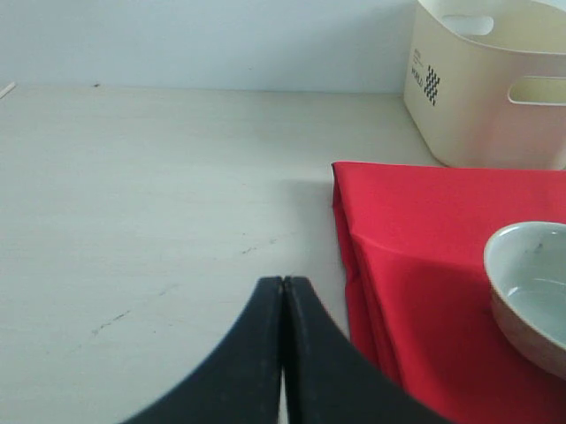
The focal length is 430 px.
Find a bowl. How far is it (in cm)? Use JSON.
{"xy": [525, 252], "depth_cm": 30.2}
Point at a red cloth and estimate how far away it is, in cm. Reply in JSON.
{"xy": [416, 225], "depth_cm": 35.4}
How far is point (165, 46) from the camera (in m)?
0.603
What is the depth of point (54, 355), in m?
0.282
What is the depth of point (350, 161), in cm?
49.1
